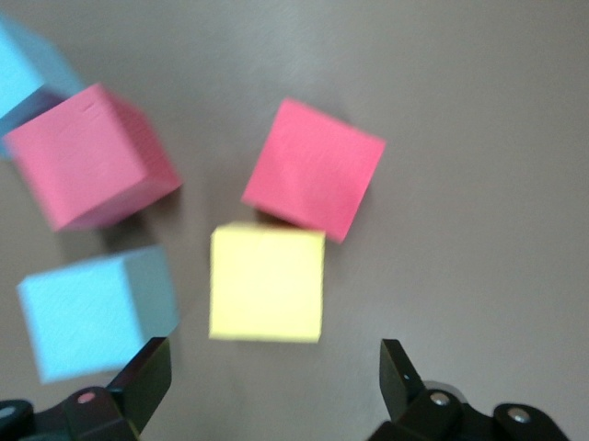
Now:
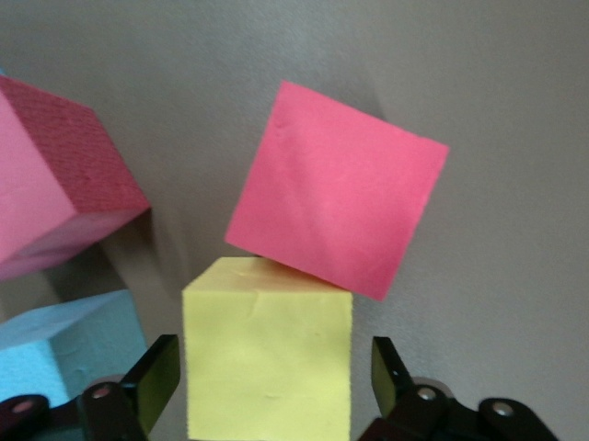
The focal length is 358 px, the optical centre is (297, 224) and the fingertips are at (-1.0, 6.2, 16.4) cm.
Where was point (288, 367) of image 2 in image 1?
[280, 283]
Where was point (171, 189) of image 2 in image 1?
[197, 173]
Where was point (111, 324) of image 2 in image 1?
[152, 266]
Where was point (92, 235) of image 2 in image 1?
[142, 201]
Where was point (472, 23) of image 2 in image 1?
[413, 66]
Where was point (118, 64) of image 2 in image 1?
[162, 83]
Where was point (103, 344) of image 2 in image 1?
[146, 283]
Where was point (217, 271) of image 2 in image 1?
[234, 223]
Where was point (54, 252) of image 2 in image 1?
[117, 210]
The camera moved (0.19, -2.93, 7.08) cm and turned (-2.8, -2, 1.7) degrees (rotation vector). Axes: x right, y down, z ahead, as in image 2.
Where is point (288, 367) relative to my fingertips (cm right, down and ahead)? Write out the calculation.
In image 1: (280, 283)
Lens distortion: small
With the camera's turn undone = (280, 283) rotated by (2.8, 2, -1.7) degrees = (294, 265)
Shift in y = 265 - 367 = -102 px
Pixels from centre = 265 - 224 = 41 px
Depth = (focal length * move down - pixels from centre * move ahead) / shift = (358 * (-2.93) - 41 * 7.08) / (-102) = (-1048.94 - 290.28) / (-102) = -1339.22 / (-102) = 13.1 cm
Right of the camera = (x - centre x) * depth / focal length = (288 - 297) * 13.1 / 358 = -0.3 cm
Down from the camera = (y - centre y) * depth / focal length = (367 - 224) * 13.1 / 358 = 5.2 cm
Offset = (right, down, depth) - fingertips = (-0.3, 5.2, 13.1) - (-1.0, 6.2, 16.4) = (0.7, -1.0, -3.3) cm
Is that point where the fingertips would close? maybe
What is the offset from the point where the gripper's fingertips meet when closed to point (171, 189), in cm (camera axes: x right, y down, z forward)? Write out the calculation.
In image 1: (197, 173)
Lens distortion: small
With the camera's turn undone = (197, 173) rotated by (2.8, 2, -1.7) degrees = (208, 158)
Shift in x = 208 - 171 = 37 px
Pixels from centre = 208 - 297 = -89 px
Depth = (focal length * move right - pixels from centre * move ahead) / shift = (358 * 0.19 - (-89) * 7.08) / 37 = (68.02 - (-630.12)) / 37 = 698.14 / 37 = 18.9 cm
Right of the camera = (x - centre x) * depth / focal length = (171 - 297) * 18.9 / 358 = -6.7 cm
Down from the camera = (y - centre y) * depth / focal length = (189 - 224) * 18.9 / 358 = -1.8 cm
Offset = (right, down, depth) - fingertips = (-6.7, -1.8, 18.9) - (-1.0, 6.2, 16.4) = (-5.7, -8.0, 2.5) cm
Is that point where the fingertips would close? no
